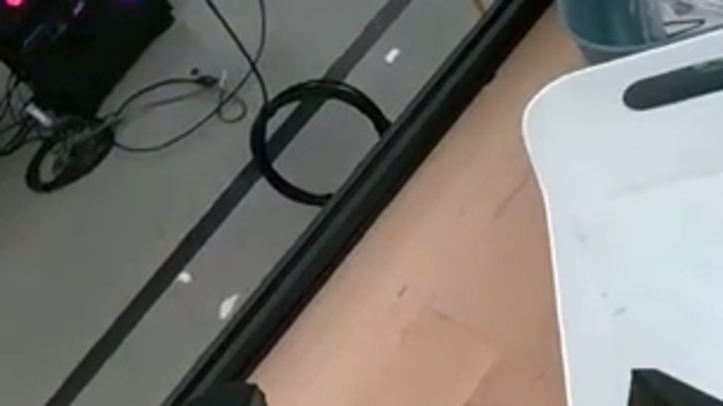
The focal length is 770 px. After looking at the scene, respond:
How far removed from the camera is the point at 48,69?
227.4cm

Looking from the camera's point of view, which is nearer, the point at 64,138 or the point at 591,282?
the point at 591,282

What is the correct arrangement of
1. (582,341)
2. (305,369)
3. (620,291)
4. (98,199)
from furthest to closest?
(98,199)
(305,369)
(620,291)
(582,341)

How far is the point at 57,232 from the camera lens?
2.065 metres

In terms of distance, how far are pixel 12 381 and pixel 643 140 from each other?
1.825m

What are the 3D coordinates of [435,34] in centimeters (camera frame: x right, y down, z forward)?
(17.4, -38.9, 181.5)

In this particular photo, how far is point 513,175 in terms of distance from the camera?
39.8cm

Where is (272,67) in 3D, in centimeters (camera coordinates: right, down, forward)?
(-23.1, -35.2, 204.2)

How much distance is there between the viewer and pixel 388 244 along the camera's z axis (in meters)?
0.410

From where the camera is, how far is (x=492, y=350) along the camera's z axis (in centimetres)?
34.5

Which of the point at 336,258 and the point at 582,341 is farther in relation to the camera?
the point at 336,258

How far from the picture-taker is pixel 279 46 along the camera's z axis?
2.074 metres

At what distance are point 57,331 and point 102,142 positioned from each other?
0.604 meters

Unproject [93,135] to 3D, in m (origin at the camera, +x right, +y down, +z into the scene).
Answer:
(-0.770, -0.190, 2.226)

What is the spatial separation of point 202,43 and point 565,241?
2094 mm

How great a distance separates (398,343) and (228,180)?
1.528 m

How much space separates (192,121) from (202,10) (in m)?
0.476

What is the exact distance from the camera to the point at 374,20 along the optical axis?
1953 millimetres

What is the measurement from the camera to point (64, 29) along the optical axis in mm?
2271

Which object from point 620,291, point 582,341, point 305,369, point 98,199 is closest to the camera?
point 582,341

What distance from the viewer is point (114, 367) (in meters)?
1.673

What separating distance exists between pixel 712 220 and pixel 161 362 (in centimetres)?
144.4
